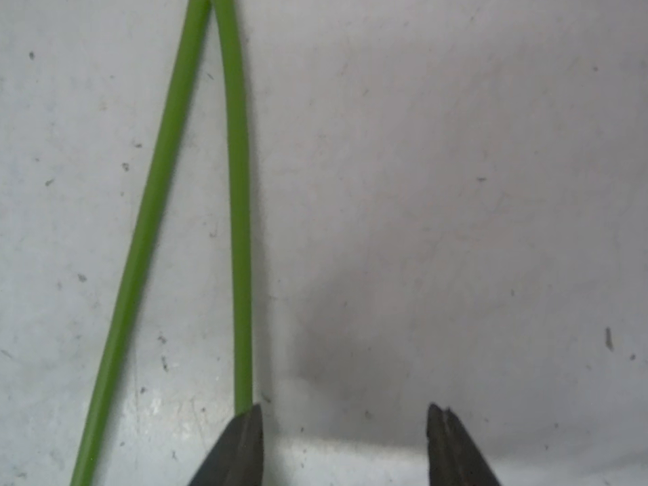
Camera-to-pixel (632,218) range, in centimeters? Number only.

10.2

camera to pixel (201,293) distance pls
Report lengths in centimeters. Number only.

11.8

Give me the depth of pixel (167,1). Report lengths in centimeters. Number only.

10.5

